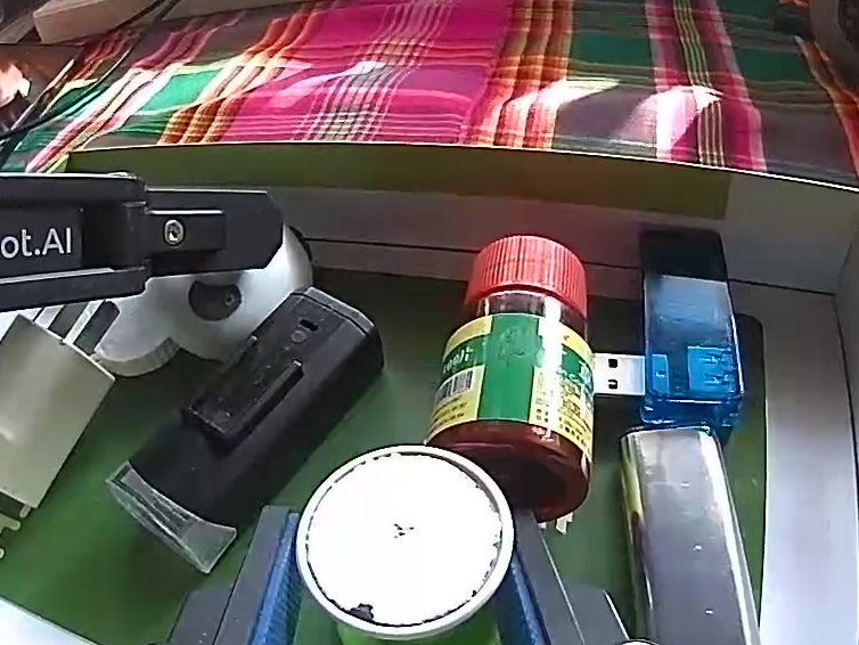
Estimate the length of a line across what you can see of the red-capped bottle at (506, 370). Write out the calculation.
Physical size ~ 2.9 cm
Edge pixels: (445, 358), (593, 388)
Size in pixels = sqrt((593 - 445)**2 + (388 - 358)**2) = 151 px
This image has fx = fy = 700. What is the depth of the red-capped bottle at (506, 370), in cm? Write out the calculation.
Distance from the camera = focal length * physical size / size in pixels = 700 * 2.9 / 151 = 13.4 cm
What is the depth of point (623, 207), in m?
0.166
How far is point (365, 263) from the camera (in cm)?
19.9
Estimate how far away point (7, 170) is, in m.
0.298
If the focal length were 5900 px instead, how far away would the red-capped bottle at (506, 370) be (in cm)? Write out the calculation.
Distance from the camera = focal length * physical size / size in pixels = 5900 * 2.9 / 151 = 113.3 cm
